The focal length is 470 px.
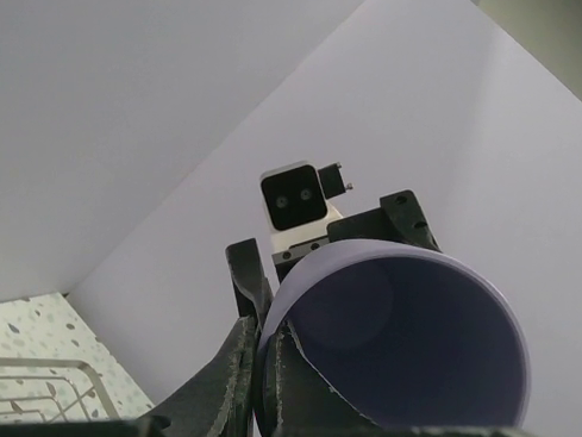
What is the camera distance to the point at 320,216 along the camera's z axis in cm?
33.6

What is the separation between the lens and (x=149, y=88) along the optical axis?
596 mm

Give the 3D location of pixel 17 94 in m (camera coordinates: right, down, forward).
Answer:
(-0.259, -0.117, 0.443)

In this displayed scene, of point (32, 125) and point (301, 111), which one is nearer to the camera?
point (32, 125)

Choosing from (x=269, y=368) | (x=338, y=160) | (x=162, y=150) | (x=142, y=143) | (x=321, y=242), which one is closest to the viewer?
(x=269, y=368)

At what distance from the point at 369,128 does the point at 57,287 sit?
64.5cm

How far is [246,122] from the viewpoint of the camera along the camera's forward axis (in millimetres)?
885

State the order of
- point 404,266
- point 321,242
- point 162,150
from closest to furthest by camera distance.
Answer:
1. point 404,266
2. point 321,242
3. point 162,150

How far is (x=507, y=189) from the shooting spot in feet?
2.61

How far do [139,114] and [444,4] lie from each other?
22.20 inches

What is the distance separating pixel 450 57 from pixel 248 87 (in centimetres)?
35.6

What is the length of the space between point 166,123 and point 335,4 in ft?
1.16

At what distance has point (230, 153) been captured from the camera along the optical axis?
88.8cm

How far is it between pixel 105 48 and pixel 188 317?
0.55 meters

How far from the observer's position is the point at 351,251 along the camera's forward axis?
13.4 centimetres

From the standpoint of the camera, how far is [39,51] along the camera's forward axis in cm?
42.5

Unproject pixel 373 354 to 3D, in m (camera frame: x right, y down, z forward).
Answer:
(0.035, 0.058, 0.195)

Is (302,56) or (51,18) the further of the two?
(302,56)

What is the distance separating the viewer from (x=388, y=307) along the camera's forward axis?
0.20 metres

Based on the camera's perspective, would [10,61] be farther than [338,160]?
No

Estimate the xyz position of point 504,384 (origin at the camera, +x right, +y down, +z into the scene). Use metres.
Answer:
(0.064, 0.050, 0.135)

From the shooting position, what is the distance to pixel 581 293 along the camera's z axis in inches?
30.10

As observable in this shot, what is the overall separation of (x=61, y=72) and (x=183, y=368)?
591 millimetres
